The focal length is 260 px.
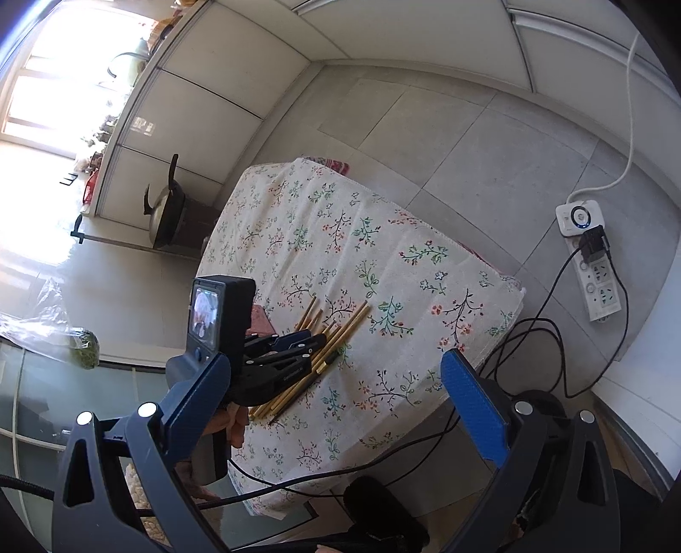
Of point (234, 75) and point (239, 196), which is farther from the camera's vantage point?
point (234, 75)

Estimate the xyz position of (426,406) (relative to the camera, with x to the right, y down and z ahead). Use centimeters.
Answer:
(9.3, 12.8, 23.6)

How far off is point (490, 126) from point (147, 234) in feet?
5.181

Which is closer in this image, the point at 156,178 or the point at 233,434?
the point at 233,434

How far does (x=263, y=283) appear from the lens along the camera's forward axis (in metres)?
0.463

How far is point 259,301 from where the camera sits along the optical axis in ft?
1.516

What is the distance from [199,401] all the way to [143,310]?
3.359 feet

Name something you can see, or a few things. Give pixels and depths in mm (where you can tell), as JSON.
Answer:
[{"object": "power strip", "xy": [594, 289]}, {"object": "black pot", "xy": [166, 213], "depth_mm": 922}, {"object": "chopsticks", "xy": [345, 328], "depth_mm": 318}]

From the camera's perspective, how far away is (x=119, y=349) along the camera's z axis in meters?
0.535

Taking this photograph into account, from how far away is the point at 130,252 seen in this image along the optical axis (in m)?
0.976

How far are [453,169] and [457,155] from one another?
44 millimetres

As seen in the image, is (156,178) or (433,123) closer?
(433,123)

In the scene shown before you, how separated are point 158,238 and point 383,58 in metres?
1.142

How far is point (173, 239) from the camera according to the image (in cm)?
102.7

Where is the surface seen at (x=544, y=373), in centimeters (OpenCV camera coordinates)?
(37.3, 16.5, 33.7)

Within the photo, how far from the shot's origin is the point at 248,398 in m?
0.194

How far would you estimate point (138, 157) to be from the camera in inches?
35.19

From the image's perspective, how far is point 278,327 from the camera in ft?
1.340
